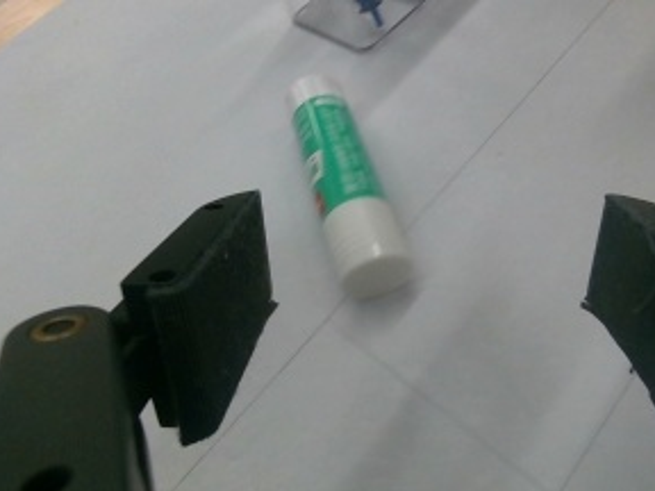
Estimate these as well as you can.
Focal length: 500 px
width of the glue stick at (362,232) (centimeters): 2.3
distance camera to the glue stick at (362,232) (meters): 0.162
